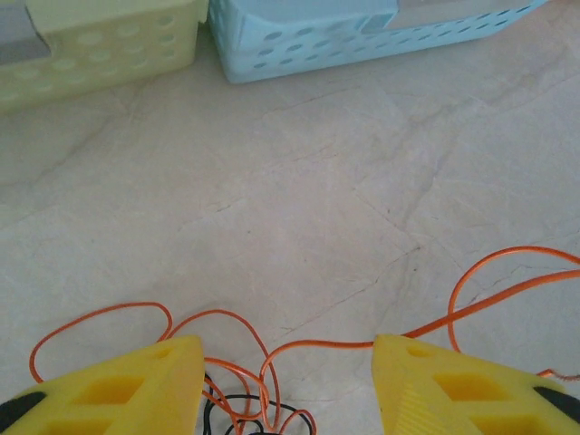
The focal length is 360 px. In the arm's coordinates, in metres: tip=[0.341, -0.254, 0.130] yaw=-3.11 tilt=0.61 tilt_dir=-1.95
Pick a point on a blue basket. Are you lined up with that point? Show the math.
Blue basket: pixel (266, 38)
Where the gripper would land if it went straight down: (233, 301)
Offset right in the image ≈ 0.006 m
Offset up in the image ≈ 0.120 m
Image right, in the arm's axes = (cos(yaw), sin(yaw)) = (cos(-3.11), sin(-3.11)) = (-1.000, -0.032)
Image up, in the arm's axes = (-sin(yaw), cos(yaw)) = (0.032, -1.000)
Move = offset right · image right + offset up · image up = 0.006 · (-1.000, -0.032) + 0.120 · (0.032, -1.000) = (-0.002, -0.120) m
Goal = tip + move = (0.341, -0.254) + (-0.002, -0.120) = (0.339, -0.374) m
Length of the move = √((-0.002)² + (-0.120)²) = 0.120 m
Lined up (within 0.02 m)? 0.120 ≥ 0.02, so no
